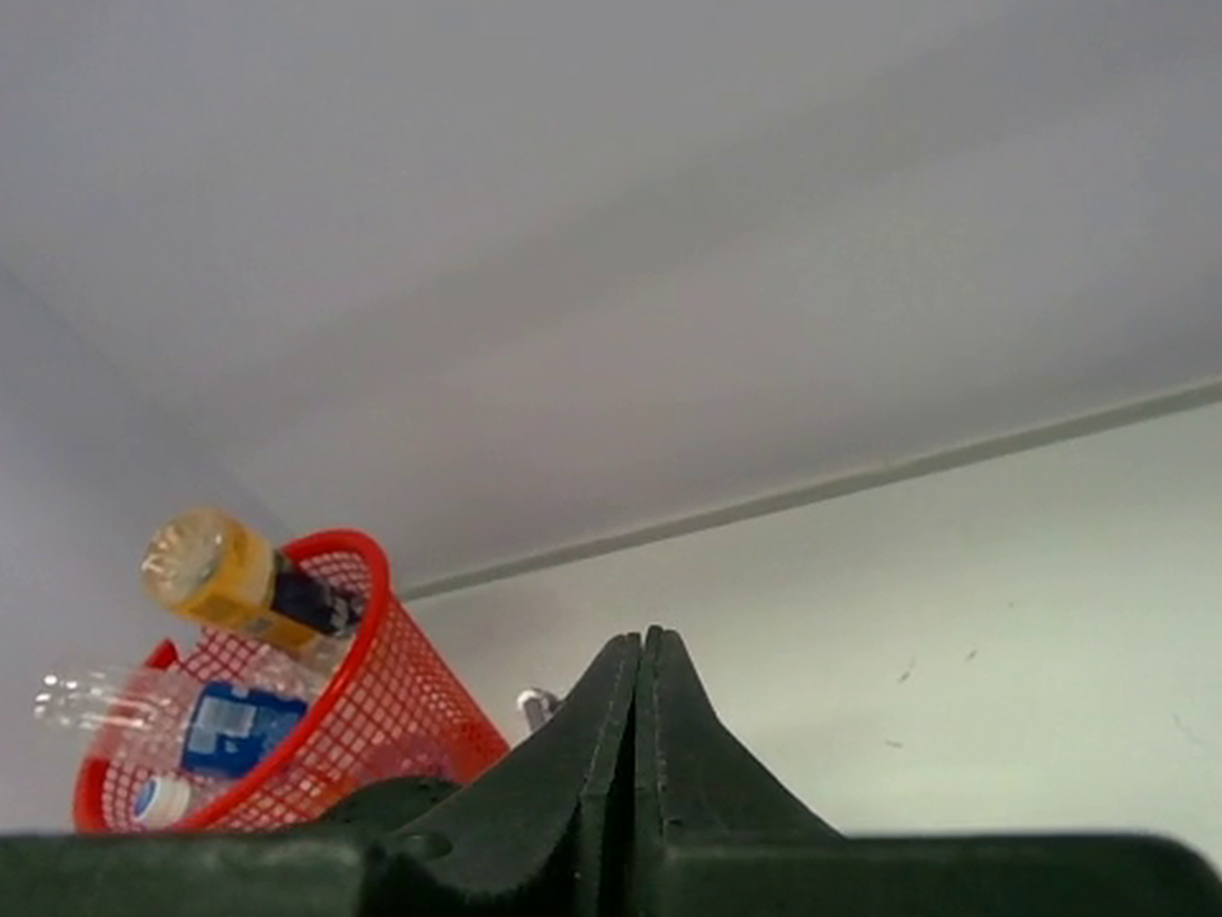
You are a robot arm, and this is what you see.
**Question:** Does the orange-topped bottle measure less than 3 cm in width? Return JSON.
**Answer:** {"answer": false}

**Question:** How should the orange-topped bottle at column 219, row 570 be displaced, using the camera's left/right, up/down and forward/back directions, so that it sits where the bin at column 384, row 709 is? In centimeters, please. Count right and up and forward as positive. Return JSON.
**Answer:** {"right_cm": 8.2, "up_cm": -8.9, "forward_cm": 4.7}

